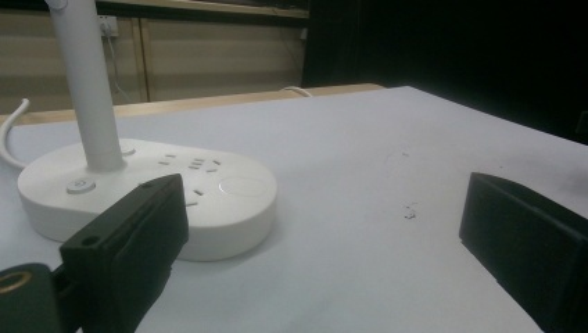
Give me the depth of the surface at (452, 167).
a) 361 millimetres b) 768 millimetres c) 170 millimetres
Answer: a
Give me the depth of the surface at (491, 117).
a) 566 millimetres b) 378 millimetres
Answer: a
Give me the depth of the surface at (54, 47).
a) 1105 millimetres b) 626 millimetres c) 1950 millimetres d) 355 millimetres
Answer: a
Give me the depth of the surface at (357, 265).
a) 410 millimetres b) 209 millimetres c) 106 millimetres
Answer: b
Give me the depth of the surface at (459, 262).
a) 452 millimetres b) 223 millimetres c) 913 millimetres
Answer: b
